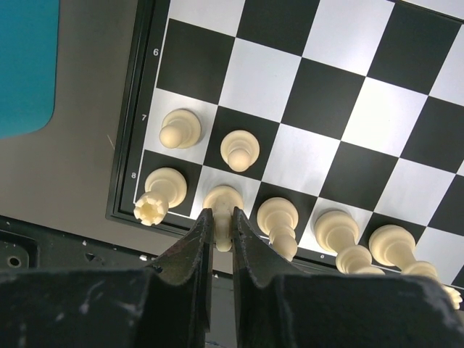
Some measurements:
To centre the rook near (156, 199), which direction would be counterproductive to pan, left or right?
right

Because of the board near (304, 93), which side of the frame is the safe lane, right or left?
left

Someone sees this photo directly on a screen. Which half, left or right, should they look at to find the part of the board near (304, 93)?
right

